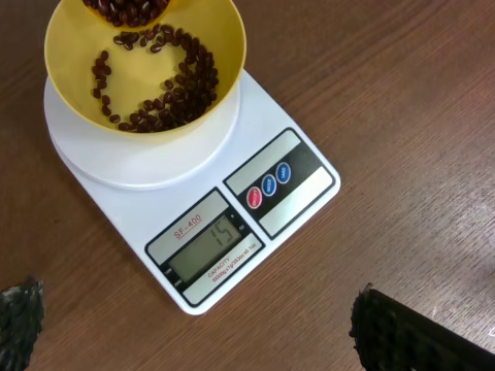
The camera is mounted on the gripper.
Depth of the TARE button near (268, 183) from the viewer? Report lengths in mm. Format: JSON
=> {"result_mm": 247}
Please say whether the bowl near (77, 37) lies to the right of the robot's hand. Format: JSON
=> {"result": false}
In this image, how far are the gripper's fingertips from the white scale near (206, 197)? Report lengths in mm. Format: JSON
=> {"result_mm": 148}
